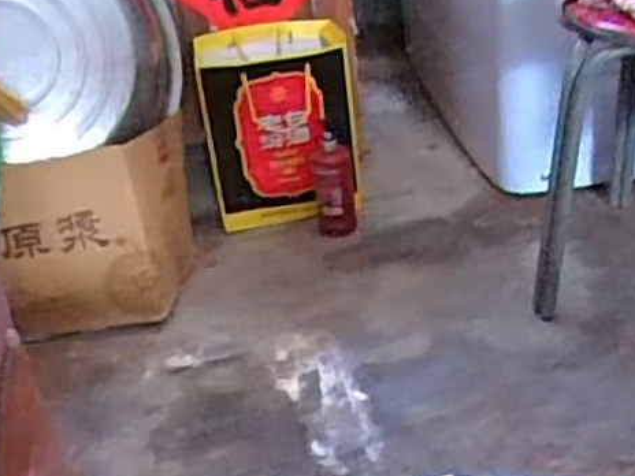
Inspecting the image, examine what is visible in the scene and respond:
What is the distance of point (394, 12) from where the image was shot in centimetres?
207.4

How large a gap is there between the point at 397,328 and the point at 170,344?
1.090 feet

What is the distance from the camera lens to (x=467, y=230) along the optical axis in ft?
5.200

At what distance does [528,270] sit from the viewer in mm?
1478

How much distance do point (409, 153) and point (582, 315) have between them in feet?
1.851

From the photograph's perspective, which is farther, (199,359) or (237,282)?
(237,282)

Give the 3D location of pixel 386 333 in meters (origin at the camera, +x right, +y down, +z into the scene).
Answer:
(0.102, 0.140, 1.368)

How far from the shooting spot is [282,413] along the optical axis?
124.9 centimetres

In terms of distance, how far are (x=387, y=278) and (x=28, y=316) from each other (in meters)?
0.536

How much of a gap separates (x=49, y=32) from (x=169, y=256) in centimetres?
35.6

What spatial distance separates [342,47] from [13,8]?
484 millimetres

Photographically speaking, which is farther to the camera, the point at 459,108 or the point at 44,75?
the point at 459,108

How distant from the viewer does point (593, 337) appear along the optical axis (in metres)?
1.335

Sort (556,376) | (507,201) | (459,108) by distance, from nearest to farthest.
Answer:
(556,376)
(507,201)
(459,108)

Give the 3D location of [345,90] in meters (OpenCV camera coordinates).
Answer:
(0.047, -0.241, 1.533)

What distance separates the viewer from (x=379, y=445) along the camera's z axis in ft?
3.866

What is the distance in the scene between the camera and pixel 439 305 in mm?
1425

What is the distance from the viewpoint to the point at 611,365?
4.175 feet

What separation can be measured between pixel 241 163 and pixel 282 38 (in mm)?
219

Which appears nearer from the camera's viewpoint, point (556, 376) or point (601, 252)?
point (556, 376)

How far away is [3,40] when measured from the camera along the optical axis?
1.311 meters

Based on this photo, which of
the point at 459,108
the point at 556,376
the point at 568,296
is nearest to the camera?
the point at 556,376

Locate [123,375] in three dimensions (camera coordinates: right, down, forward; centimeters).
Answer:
(-26.8, 19.2, 132.4)
